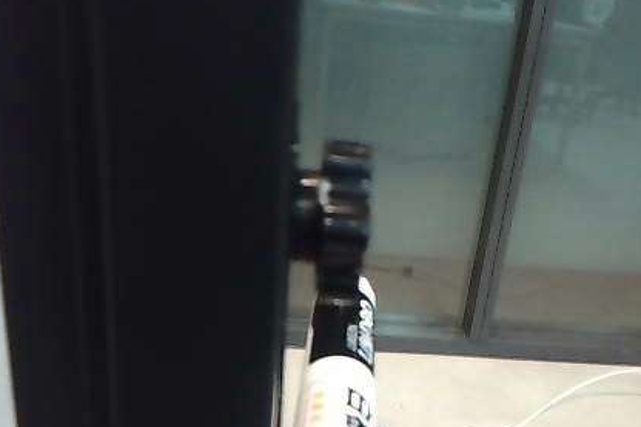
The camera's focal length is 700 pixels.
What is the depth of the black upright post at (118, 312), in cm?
9.0
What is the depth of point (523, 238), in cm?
164.6
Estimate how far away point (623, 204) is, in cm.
162.7
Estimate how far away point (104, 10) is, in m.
0.07
